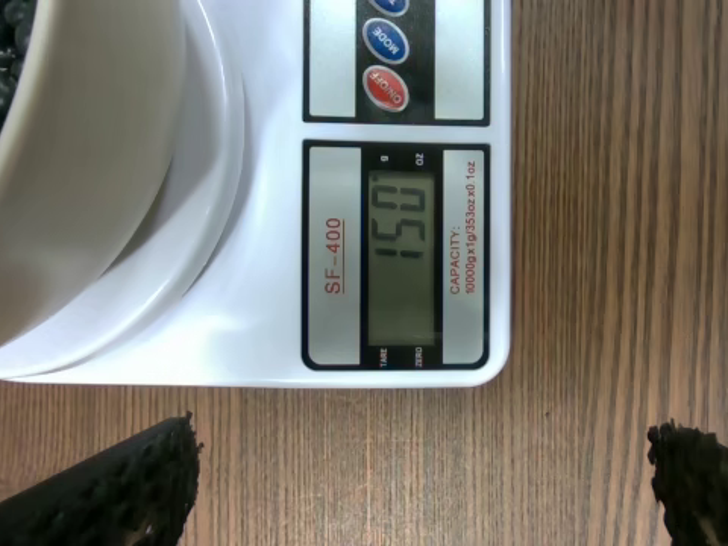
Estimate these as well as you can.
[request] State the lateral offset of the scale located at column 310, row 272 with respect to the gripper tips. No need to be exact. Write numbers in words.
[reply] four centimetres left
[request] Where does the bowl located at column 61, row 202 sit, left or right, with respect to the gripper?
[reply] left
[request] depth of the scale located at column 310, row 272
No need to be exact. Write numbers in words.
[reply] fifteen centimetres
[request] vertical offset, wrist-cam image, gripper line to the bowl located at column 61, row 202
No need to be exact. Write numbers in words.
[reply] five centimetres up
